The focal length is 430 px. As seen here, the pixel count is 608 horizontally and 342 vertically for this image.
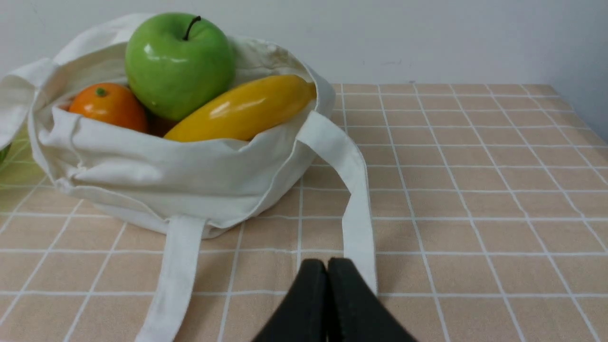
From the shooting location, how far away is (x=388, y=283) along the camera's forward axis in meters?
0.301

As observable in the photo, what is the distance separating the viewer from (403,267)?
1.026 ft

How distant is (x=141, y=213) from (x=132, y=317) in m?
0.073

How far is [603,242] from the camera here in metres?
0.345

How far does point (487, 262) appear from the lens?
0.321 meters

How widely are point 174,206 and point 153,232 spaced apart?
51 millimetres

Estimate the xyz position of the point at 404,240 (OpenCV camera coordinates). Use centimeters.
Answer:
(7.8, 5.1, 33.5)

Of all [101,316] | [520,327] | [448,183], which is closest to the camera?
[520,327]

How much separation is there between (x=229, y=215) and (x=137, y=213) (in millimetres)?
67

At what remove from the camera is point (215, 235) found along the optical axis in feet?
1.092

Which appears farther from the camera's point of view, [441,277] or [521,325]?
[441,277]

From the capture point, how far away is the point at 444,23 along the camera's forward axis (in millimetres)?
511

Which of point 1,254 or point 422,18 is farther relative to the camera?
point 422,18

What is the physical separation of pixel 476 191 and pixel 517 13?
0.254 meters

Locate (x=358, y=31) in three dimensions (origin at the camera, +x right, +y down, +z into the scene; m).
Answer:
(0.065, -0.171, 0.514)

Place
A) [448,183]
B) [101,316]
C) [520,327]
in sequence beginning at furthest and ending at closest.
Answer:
1. [448,183]
2. [101,316]
3. [520,327]

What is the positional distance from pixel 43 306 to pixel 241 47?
23.1 centimetres

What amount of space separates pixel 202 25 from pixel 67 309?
0.216 m

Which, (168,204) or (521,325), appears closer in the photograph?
(521,325)

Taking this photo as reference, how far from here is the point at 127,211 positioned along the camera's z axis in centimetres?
31.3

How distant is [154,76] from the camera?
301 mm

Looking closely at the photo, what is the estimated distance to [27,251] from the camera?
315 millimetres

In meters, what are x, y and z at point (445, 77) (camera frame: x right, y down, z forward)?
(0.185, -0.128, 0.564)
